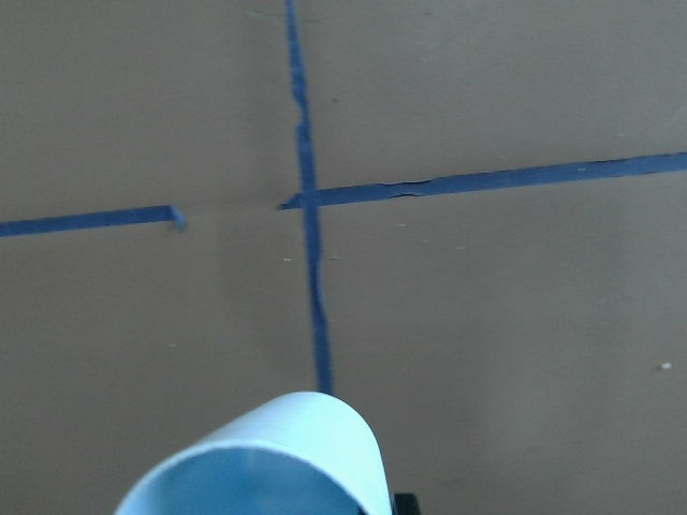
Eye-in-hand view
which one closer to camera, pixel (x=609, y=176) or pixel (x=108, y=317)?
I'd say pixel (x=609, y=176).
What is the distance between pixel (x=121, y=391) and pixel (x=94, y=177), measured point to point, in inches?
roughly 5.3 in
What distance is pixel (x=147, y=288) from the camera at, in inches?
12.1 in.
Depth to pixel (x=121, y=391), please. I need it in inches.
It's roughly 12.2 in from the lens.
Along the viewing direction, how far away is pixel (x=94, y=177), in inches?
Depth: 12.3 in.
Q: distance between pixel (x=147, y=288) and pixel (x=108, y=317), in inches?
Approximately 1.3 in.
